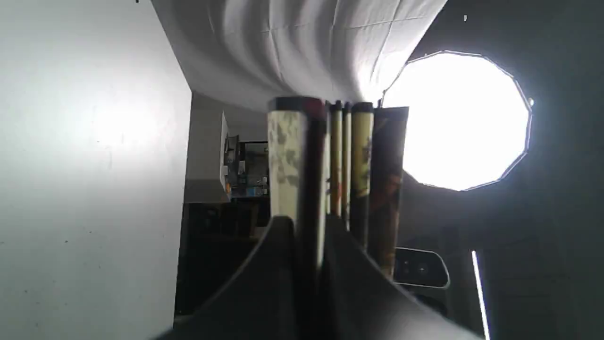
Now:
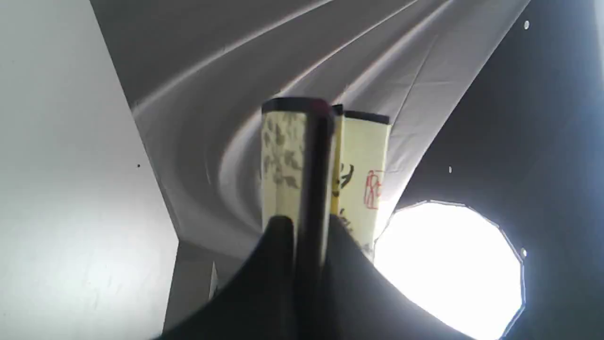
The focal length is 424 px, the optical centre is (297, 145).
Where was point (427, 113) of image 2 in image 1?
out of view
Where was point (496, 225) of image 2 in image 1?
[511, 76]
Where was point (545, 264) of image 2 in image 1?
[552, 114]
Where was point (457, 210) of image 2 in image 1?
[473, 60]
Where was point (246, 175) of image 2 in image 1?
[254, 23]
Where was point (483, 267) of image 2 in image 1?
[491, 116]
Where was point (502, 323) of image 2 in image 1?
[502, 168]
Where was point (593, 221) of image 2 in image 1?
out of view
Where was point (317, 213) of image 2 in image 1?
on the gripper
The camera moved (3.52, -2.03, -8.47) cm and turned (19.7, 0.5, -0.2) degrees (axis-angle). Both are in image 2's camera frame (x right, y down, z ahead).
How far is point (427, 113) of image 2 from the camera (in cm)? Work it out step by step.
In image 1: out of view, so can't triangulate
Depth ≈ 184.7 cm
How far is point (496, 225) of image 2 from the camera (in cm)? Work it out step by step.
In image 1: (511, 76)
Lens distortion: small
Corrected for the turn = (511, 76) rotated by (-19.7, -0.5, 0.2) degrees = (507, 224)
Disparity in x = 507 - 496 = 11 px
Pixels from centre = 507 - 297 = 210 px
Depth = (focal length * move right - pixels from centre * move ahead) / disparity = (424 * 3.52 - 210 * (-8.47)) / 11 = (1492.48 - (-1778.7)) / 11 = 3271.18 / 11 = 297.4 cm
